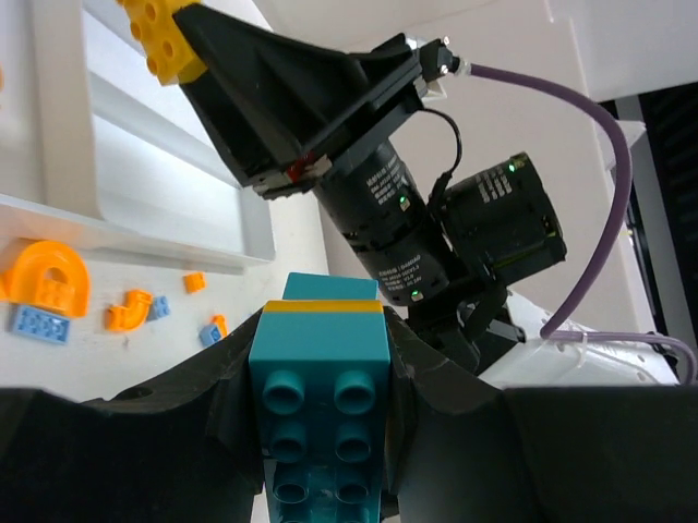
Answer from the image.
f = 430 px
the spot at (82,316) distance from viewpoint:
258 mm.
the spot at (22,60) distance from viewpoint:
253 mm.
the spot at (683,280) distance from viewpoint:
3205 mm.
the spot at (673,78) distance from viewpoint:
1296 mm.
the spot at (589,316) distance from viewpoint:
785 mm.
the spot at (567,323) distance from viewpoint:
347 mm.
